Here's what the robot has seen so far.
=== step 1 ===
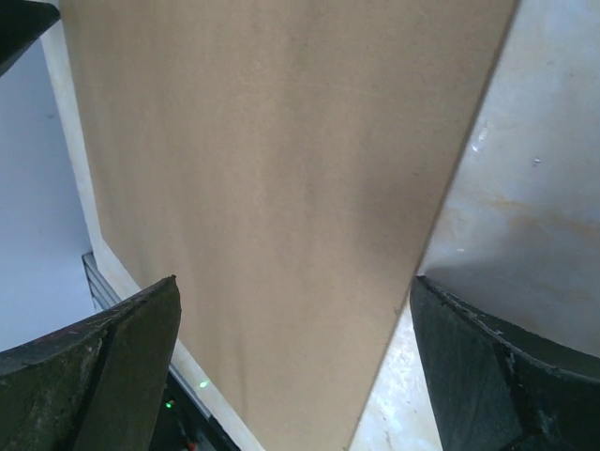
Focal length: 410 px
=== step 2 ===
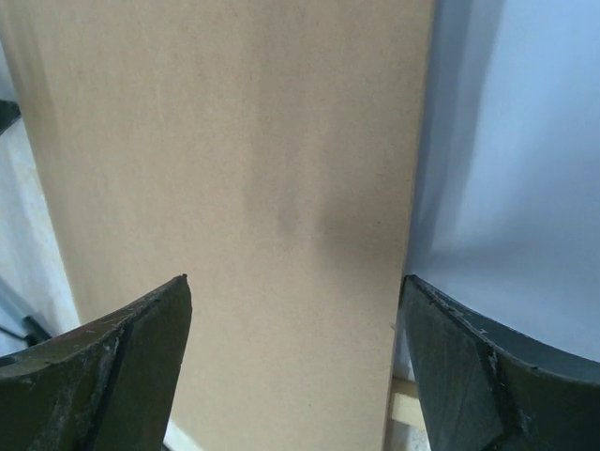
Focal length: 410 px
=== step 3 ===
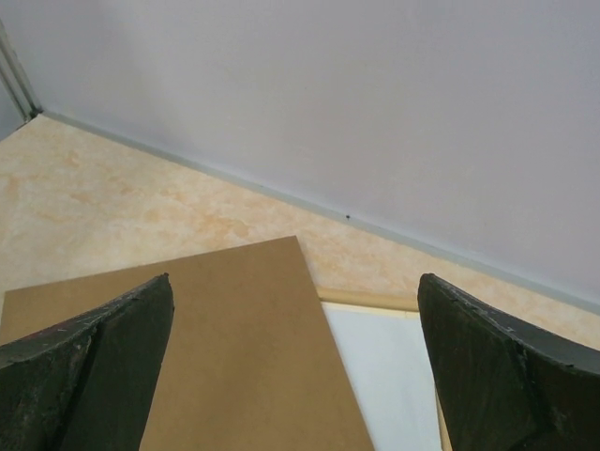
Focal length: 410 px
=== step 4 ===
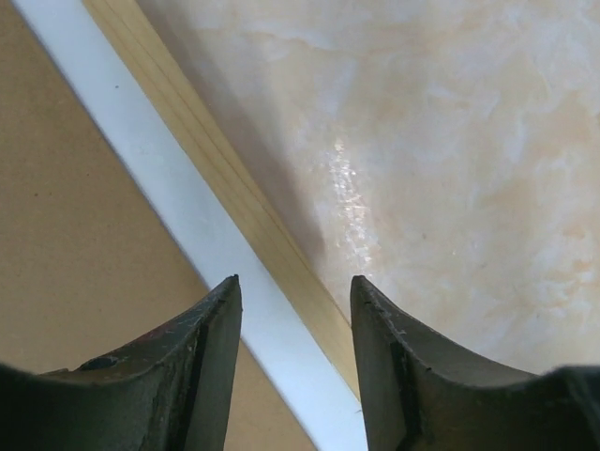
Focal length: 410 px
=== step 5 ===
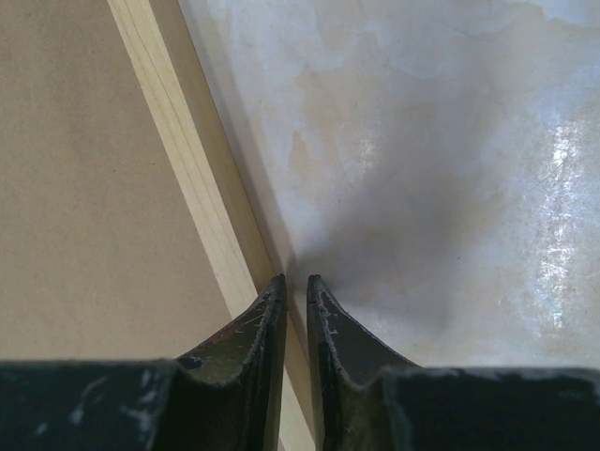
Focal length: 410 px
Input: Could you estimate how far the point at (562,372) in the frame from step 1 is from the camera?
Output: 7 cm
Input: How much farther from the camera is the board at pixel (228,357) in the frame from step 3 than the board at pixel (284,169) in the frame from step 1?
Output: 31 cm
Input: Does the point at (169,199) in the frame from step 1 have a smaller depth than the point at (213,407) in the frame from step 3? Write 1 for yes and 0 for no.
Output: 1
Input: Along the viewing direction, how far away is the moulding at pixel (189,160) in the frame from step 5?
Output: 14 cm
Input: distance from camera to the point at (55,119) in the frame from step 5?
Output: 17 cm
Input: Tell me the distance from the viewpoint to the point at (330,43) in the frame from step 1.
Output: 15 cm
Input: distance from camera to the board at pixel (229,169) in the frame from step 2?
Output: 21 cm
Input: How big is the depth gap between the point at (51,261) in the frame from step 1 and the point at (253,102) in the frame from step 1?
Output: 40 cm
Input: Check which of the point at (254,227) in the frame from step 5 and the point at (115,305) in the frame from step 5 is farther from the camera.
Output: the point at (115,305) in the frame from step 5
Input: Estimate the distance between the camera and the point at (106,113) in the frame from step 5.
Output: 16 cm
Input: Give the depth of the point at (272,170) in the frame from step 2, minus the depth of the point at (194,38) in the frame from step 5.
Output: 5 cm
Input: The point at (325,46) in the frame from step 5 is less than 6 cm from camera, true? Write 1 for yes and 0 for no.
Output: 0
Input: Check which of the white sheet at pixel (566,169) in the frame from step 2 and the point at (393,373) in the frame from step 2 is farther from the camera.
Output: the point at (393,373) in the frame from step 2
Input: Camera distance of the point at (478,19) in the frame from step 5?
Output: 11 cm
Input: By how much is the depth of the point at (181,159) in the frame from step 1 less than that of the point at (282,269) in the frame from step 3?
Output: 31 cm
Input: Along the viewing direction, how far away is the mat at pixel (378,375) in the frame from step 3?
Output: 49 cm
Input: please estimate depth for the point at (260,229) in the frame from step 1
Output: 22 cm
